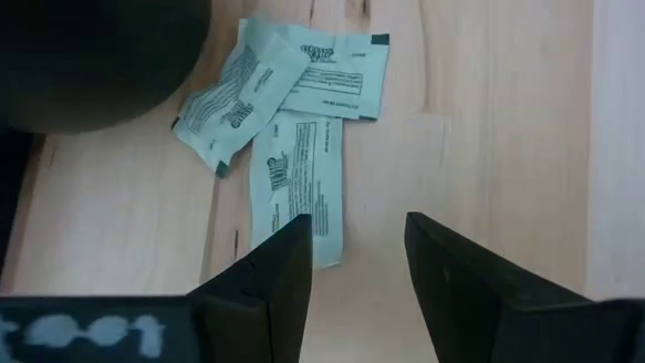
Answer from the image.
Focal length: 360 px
Straight-line distance, gripper fingertips to the dark cup seen at (84, 31)? -> About 0.091 metres straight-line.
